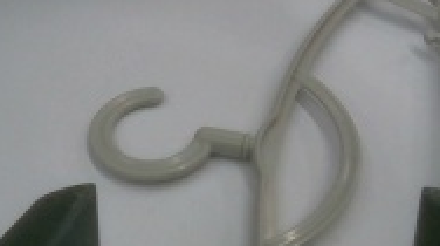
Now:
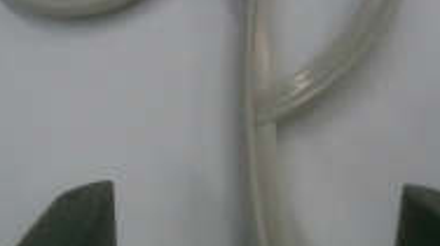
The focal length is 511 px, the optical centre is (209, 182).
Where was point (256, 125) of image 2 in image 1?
out of view
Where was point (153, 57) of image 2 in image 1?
[196, 212]
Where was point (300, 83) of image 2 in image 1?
[291, 236]
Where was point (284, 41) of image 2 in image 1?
[282, 207]
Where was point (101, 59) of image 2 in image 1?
[162, 211]
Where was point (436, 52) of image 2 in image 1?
[382, 220]
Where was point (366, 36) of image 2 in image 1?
[335, 208]
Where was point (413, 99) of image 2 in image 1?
out of view
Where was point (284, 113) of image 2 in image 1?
out of view
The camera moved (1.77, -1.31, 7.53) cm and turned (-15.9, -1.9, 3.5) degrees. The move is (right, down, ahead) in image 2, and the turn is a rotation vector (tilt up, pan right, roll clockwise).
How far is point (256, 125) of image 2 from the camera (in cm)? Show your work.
Same point in image 1: out of view, so can't triangulate
Estimated depth ≈ 14.4 cm
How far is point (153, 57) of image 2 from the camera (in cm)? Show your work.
Same point in image 1: (196, 212)
Lens distortion: small
With the camera's turn undone = (196, 212) rotated by (15.9, 1.9, -3.5) degrees = (210, 69)
Disparity in x = 210 − 153 = 57 px
Pixels from centre = 210 − 209 = 1 px
Depth = (focal length × move right − pixels from centre × move ahead) / disparity = (511 × 1.77 − 1 × 7.53) / 57 = (904.47 − 7.53) / 57 = 896.94 / 57 = 15.7 cm
